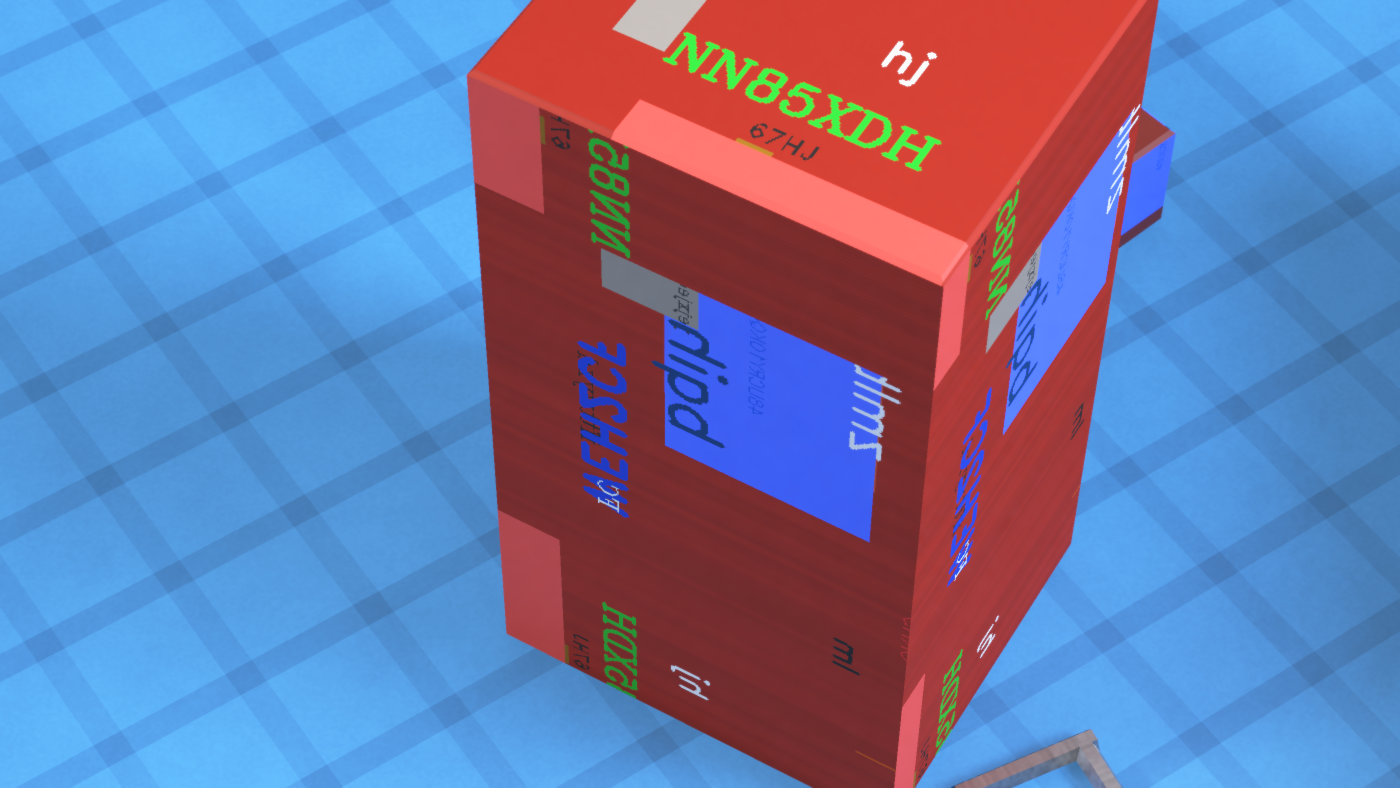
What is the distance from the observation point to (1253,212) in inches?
23.35

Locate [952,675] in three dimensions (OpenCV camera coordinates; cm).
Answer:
(3.9, 4.3, 50.9)

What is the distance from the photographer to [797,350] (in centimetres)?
43.8

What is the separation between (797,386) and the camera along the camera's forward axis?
0.444 m

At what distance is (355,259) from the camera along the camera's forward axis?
0.585 m

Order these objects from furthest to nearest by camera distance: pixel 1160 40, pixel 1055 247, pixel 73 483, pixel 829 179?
1. pixel 1160 40
2. pixel 73 483
3. pixel 1055 247
4. pixel 829 179

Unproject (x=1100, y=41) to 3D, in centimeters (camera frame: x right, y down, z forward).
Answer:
(5.2, -4.6, 43.7)

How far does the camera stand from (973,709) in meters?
0.528

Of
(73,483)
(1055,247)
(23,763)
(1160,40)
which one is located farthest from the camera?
(1160,40)

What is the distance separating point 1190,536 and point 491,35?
6.49 inches

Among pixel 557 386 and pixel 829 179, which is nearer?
pixel 829 179

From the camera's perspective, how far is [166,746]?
0.523 metres

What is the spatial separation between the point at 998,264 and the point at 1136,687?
0.403 ft

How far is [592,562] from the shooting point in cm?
50.5

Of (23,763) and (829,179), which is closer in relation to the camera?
(829,179)

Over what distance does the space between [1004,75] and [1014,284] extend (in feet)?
0.094

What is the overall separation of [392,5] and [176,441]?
107mm

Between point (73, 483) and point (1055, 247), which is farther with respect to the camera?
point (73, 483)

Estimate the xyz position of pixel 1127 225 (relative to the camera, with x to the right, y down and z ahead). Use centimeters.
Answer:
(7.5, -2.9, 58.3)

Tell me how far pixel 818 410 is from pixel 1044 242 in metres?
0.038

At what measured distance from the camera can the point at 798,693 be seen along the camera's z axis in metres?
0.500

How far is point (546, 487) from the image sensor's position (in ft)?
1.629

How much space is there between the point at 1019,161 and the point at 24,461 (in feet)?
0.682
